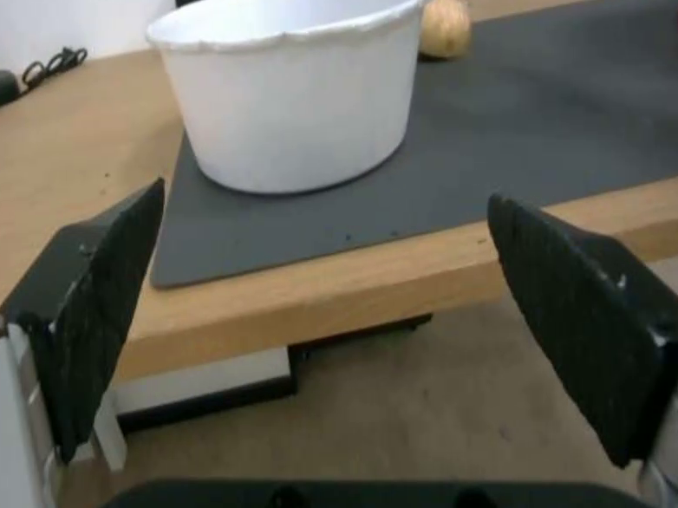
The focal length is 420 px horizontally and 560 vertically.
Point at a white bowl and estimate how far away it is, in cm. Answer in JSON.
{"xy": [290, 71], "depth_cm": 25.6}
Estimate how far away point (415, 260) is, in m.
0.241
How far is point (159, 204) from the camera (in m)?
0.124
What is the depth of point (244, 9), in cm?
43.2
